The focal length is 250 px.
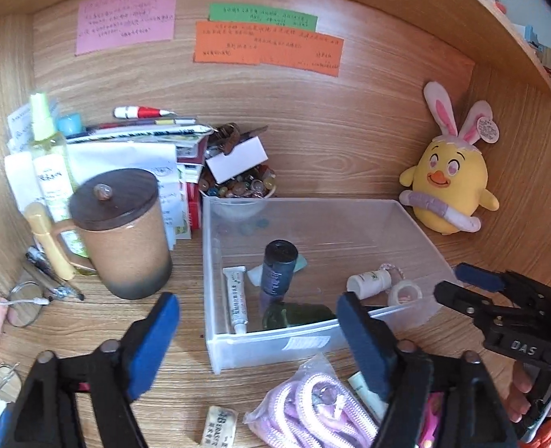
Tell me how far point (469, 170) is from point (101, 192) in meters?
0.50

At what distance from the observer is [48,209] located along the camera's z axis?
17.6 cm

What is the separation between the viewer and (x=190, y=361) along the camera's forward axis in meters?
0.19

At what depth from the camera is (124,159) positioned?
0.662 feet

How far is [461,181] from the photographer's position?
1.077 feet

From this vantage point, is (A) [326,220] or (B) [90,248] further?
(A) [326,220]

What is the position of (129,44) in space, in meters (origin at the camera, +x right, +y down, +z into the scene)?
(-0.187, -0.241, 0.225)

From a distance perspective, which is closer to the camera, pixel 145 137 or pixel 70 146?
pixel 70 146

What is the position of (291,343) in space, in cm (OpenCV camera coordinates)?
(1.3, 8.9, 17.2)

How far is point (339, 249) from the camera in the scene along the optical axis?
33.9cm

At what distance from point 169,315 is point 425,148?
1.750 feet

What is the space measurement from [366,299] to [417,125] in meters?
0.35

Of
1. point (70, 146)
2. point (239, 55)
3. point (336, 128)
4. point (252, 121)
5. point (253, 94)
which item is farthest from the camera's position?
point (336, 128)

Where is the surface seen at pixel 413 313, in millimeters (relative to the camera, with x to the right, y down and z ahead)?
(133, 84, 203)

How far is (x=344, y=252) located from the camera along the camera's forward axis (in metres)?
0.34

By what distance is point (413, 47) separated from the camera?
30.0cm

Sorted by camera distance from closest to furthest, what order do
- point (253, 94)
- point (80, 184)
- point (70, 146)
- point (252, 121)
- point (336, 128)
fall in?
point (70, 146), point (80, 184), point (253, 94), point (252, 121), point (336, 128)

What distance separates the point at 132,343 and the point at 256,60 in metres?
0.35

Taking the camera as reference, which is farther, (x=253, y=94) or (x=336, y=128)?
(x=336, y=128)

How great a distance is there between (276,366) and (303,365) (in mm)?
34

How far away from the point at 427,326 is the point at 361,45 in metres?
0.40

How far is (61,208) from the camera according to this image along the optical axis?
17.5 cm

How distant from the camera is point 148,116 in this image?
28.1 centimetres
